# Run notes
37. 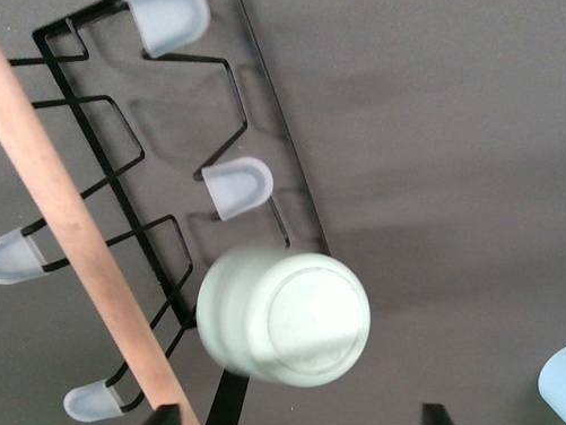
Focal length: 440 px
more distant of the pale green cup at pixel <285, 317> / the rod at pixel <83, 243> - The pale green cup.
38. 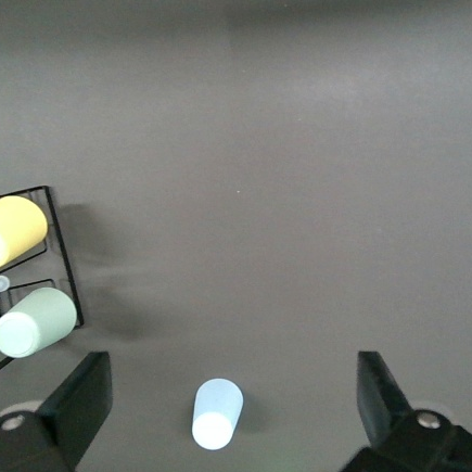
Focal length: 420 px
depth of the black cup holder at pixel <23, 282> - 0.658 metres.
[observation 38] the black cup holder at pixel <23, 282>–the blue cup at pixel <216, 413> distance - 0.363 metres.
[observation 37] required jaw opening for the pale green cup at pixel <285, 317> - 0.060 metres.
